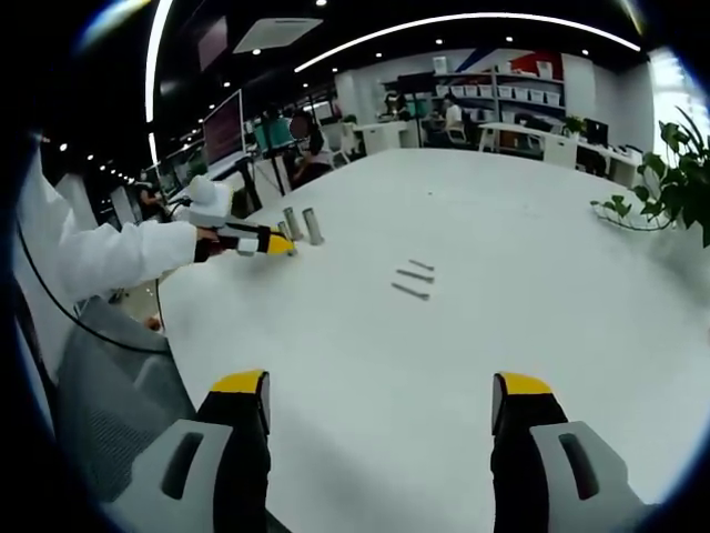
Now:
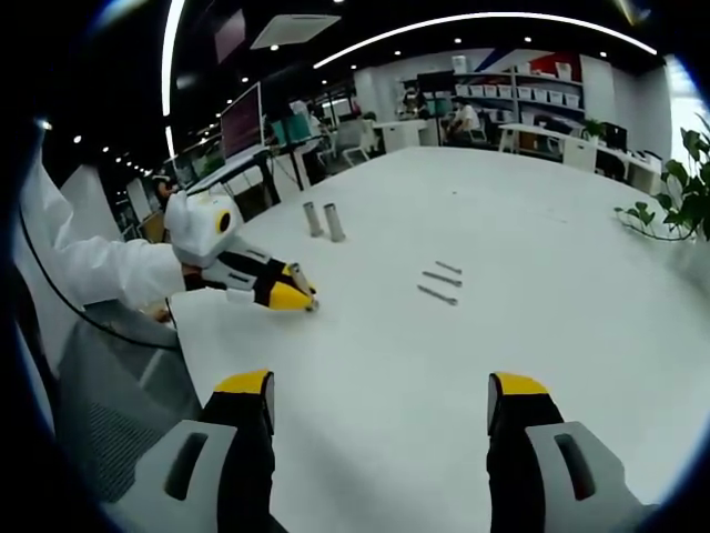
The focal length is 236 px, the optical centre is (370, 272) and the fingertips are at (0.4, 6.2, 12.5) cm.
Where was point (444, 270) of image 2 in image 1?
[417, 268]
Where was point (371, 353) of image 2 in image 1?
[349, 350]
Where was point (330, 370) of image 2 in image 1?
[312, 368]
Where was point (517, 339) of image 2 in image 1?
[491, 333]
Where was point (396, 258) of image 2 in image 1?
[372, 258]
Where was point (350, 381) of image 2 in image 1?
[331, 378]
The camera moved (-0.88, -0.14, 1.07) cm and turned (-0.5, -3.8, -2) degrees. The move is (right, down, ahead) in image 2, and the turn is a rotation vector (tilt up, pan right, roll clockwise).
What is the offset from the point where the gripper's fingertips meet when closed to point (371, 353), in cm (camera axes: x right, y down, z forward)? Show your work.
Same point in image 1: (349, 350)
Lens distortion: small
With the camera's turn undone = (349, 350) rotated by (0.5, 3.8, 2) degrees = (362, 347)
Shift in x = 362 − 371 = -9 px, too small to triangulate
Depth ≈ 21.6 cm
Right of the camera ≈ 0.0 cm
Down from the camera ≈ 7.8 cm
Offset = (right, down, depth) − fingertips = (0.0, 7.8, 21.6) − (0.4, 6.2, 12.5) = (-0.4, 1.6, 9.1) cm
Between the fingers? no
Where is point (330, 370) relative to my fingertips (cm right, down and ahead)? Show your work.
Same point in image 1: (312, 368)
Lens distortion: small
With the camera's turn undone = (312, 368) rotated by (0.5, 3.8, 2) degrees = (325, 362)
Shift in y = 362 − 370 = -8 px, too small to triangulate
Depth ≈ 20.8 cm
Right of the camera ≈ -3.9 cm
Down from the camera ≈ 9.3 cm
Offset = (right, down, depth) − fingertips = (-3.9, 9.3, 20.8) − (0.4, 6.2, 12.5) = (-4.3, 3.1, 8.3) cm
Between the fingers? no
